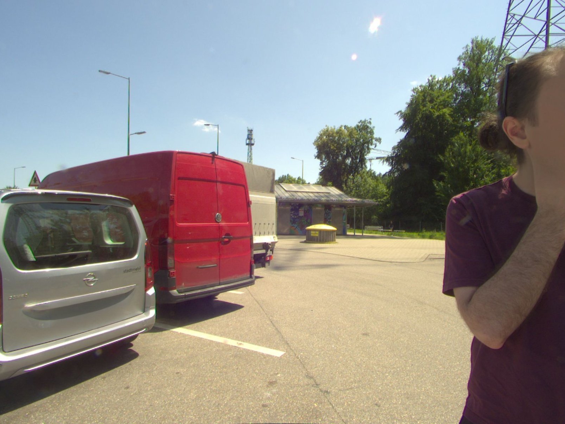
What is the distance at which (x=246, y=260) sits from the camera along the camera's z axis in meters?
6.05

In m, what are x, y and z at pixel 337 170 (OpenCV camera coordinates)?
(10.37, -7.51, 65.41)

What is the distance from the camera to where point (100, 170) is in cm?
602

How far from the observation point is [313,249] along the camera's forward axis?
59.4ft

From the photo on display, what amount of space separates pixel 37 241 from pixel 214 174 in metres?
2.72

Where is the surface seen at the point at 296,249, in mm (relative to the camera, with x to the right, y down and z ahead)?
(703, 1880, 17770)

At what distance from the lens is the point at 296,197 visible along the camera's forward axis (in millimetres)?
27860

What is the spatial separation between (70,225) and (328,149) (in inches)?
2390

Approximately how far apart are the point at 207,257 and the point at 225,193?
1.07m

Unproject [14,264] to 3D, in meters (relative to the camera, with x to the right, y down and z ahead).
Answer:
(-2.18, 0.41, 2.77)

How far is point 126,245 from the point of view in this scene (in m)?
3.89

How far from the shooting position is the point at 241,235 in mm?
5965

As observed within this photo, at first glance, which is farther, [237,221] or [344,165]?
[344,165]

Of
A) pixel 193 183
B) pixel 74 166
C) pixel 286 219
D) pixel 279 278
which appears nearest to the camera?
pixel 193 183

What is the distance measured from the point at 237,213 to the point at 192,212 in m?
0.94

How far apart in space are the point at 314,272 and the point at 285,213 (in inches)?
744

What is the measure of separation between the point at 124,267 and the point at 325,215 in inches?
1065

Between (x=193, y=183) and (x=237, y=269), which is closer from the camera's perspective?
(x=193, y=183)

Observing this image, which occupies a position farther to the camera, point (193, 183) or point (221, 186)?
point (221, 186)

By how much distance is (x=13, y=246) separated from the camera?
2.77 m

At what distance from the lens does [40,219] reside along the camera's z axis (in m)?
3.01

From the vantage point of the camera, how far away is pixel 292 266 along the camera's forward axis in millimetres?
11847

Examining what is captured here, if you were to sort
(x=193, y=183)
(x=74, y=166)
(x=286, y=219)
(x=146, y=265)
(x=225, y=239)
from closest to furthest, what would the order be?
(x=146, y=265)
(x=193, y=183)
(x=225, y=239)
(x=74, y=166)
(x=286, y=219)
